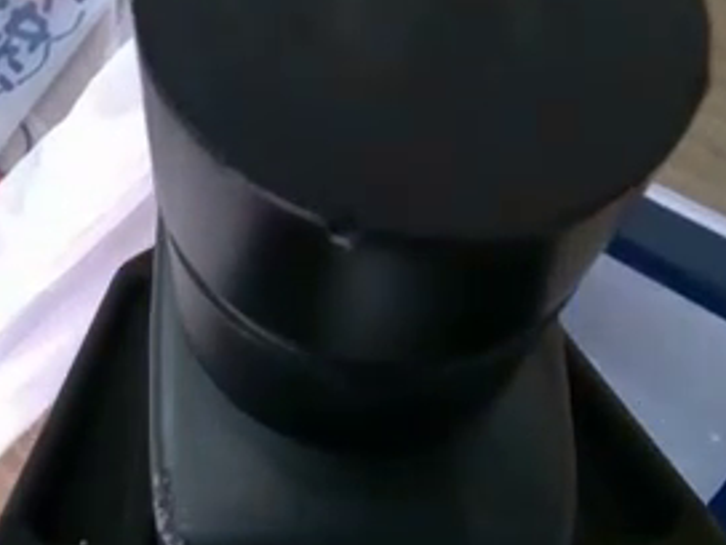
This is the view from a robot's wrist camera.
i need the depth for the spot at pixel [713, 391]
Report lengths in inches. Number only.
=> 5.9
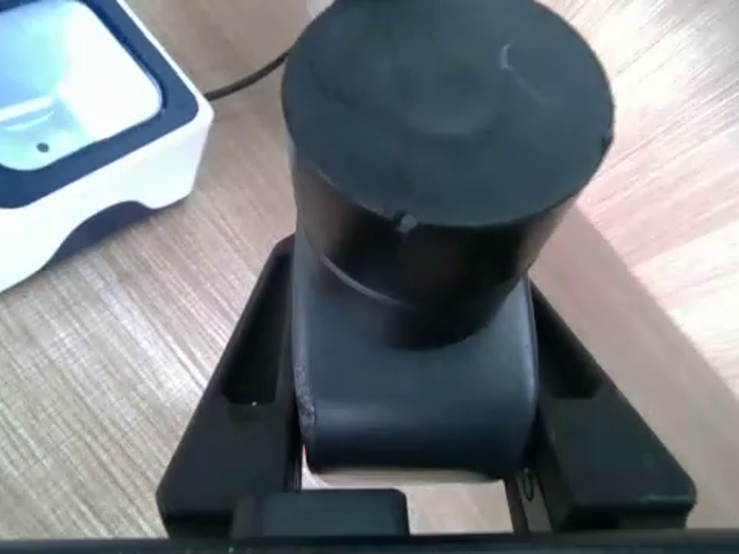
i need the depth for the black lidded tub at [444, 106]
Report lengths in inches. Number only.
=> 2.1
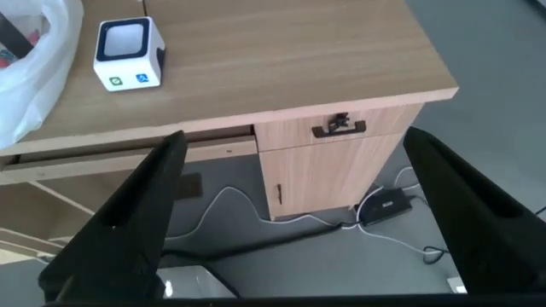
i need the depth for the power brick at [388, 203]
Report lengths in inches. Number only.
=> 44.6
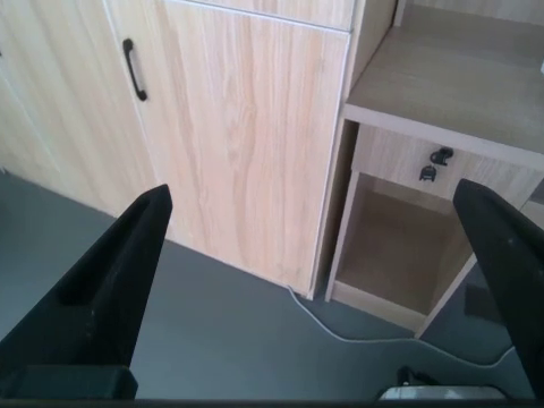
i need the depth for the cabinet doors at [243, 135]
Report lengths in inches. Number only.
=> 28.6
